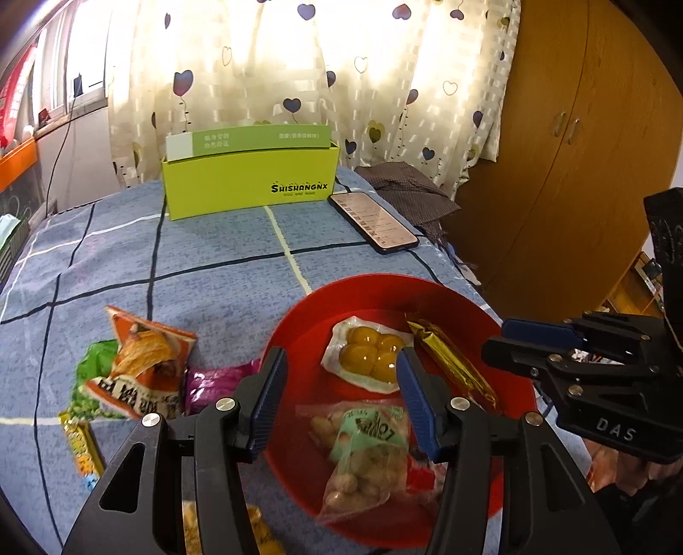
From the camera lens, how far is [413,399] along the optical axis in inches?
3.44

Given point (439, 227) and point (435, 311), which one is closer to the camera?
point (435, 311)

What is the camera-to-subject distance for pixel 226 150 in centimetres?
29.5

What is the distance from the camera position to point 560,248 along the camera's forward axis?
0.619m

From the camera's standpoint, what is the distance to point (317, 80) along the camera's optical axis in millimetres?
507

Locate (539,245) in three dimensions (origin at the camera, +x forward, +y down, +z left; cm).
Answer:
(69.3, -13.9, -67.8)

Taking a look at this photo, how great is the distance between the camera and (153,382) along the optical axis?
5.38 inches

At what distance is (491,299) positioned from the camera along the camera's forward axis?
36.95 inches

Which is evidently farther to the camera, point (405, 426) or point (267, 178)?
point (267, 178)

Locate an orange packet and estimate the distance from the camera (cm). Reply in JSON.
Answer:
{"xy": [145, 363], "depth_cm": 13.5}

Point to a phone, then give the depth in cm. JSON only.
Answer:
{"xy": [374, 222], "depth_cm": 38.1}

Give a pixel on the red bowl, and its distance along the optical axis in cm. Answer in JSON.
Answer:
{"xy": [384, 282], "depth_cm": 23.4}

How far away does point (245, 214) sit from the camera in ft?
1.175

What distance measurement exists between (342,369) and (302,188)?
0.988ft

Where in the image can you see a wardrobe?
(568,141)

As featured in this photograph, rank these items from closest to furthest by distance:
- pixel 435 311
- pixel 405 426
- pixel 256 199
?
pixel 405 426 < pixel 435 311 < pixel 256 199

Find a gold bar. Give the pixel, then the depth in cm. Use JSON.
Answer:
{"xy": [453, 363], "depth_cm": 20.7}

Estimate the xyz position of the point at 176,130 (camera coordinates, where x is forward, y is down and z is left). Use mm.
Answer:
(454, -372, 391)

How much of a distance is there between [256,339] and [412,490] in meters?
0.174

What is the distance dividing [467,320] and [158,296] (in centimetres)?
31.6

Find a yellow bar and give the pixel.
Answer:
(81, 448)

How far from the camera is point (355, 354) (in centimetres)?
20.2

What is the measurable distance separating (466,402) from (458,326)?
18.2 centimetres
